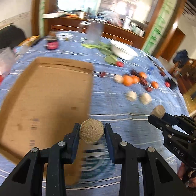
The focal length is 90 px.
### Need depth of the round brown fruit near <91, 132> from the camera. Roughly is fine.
~102 mm

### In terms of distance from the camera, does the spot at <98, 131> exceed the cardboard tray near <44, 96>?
No

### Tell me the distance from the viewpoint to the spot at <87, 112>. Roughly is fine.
~188 mm

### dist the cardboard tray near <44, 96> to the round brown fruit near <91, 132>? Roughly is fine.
~174 mm

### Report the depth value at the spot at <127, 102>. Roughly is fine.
~270 mm

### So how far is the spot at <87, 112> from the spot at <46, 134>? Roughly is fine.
~101 mm

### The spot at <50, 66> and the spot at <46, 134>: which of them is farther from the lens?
The spot at <50, 66>

